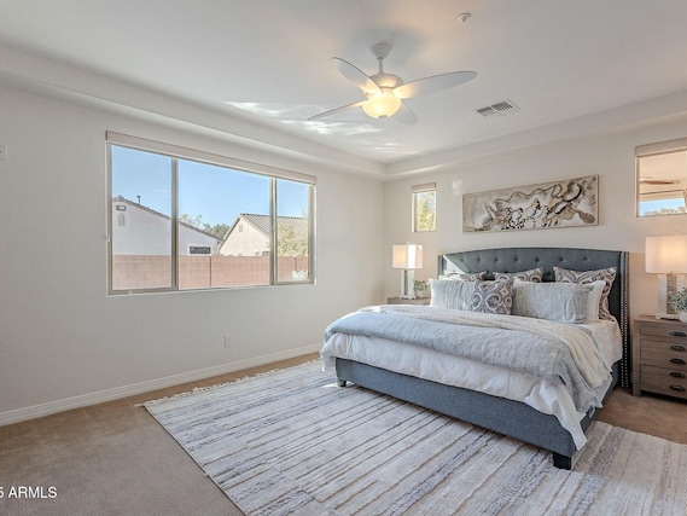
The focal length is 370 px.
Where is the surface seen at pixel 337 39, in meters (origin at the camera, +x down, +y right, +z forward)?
(-1.42, -0.04, 2.41)

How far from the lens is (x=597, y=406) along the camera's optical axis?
2.39 meters

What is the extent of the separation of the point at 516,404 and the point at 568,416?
0.32 m

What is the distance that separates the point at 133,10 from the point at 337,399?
10.1ft

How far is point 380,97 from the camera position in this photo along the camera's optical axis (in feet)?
8.14

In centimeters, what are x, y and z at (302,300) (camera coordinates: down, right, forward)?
(55, -53, 483)

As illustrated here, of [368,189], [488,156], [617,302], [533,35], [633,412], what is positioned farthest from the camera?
[368,189]

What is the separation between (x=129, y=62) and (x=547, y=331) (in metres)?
3.52

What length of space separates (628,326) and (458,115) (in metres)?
2.64

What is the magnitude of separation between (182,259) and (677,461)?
420 centimetres

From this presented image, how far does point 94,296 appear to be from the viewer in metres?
3.24

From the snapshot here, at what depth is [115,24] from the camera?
233 cm

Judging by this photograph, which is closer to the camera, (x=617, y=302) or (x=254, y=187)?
(x=617, y=302)

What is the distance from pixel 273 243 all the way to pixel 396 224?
2058 millimetres

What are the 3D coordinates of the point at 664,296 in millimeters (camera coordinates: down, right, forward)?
(354, 2942, 3294)

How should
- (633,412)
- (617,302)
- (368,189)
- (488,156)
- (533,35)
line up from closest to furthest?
(533,35), (633,412), (617,302), (488,156), (368,189)

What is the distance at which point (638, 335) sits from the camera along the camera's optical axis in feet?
10.5

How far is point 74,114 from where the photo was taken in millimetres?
3139

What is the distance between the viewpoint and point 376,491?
1.97 metres

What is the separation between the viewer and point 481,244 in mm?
4679

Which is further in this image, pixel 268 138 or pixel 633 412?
pixel 268 138

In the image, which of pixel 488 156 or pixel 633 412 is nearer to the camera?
pixel 633 412

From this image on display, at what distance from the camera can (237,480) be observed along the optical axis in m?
2.10
